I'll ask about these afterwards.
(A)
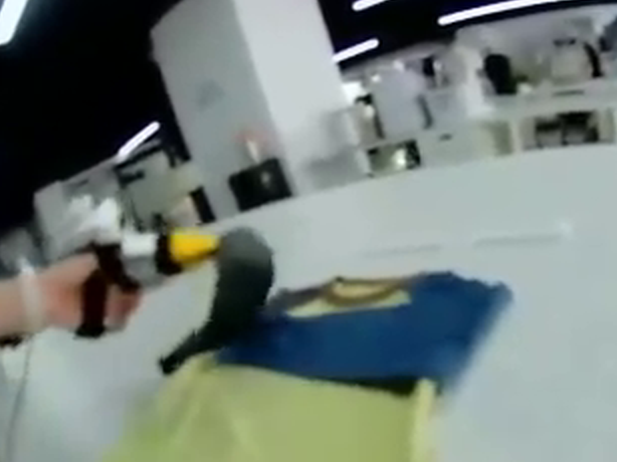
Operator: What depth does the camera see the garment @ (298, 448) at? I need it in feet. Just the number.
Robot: 0.9
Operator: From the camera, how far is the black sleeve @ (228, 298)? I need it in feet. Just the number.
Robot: 1.4
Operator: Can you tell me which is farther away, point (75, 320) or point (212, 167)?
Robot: point (212, 167)
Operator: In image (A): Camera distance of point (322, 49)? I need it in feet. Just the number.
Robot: 11.4
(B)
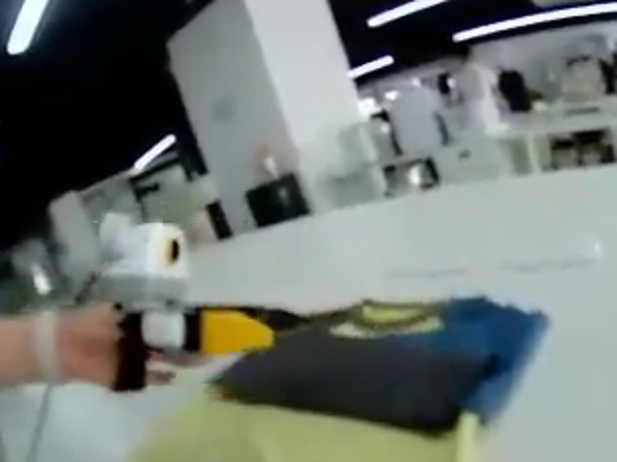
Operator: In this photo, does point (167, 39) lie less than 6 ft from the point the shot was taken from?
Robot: No.
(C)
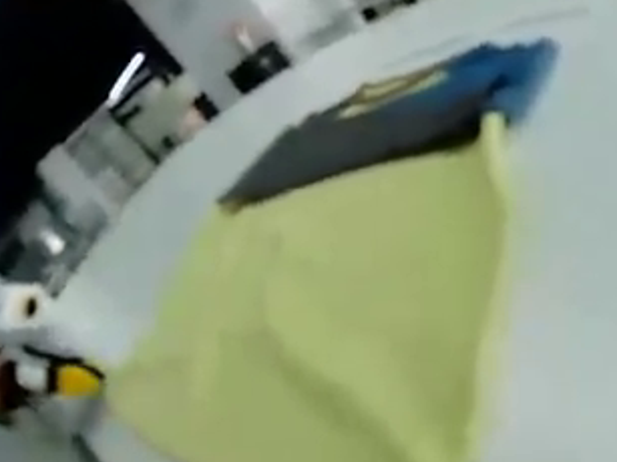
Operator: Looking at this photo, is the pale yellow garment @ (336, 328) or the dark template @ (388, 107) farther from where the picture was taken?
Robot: dark template
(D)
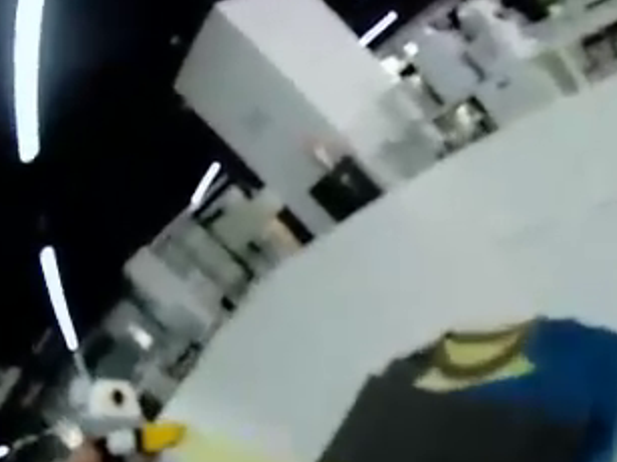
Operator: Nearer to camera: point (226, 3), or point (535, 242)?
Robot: point (535, 242)
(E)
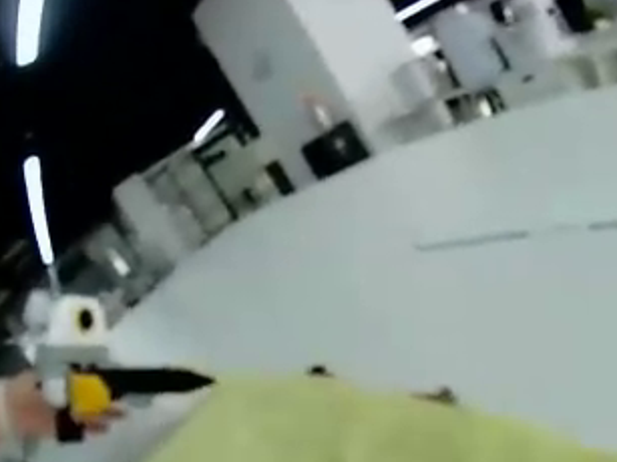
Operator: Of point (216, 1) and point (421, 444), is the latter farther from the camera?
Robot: No.
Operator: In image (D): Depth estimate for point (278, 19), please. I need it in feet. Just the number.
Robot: 10.2
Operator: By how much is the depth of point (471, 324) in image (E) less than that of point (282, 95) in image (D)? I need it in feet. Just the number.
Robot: 9.2
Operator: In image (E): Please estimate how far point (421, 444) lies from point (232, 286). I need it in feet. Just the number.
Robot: 2.1
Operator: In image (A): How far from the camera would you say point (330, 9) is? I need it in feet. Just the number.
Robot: 16.6
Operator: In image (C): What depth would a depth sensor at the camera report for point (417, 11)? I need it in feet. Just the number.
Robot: 3.0
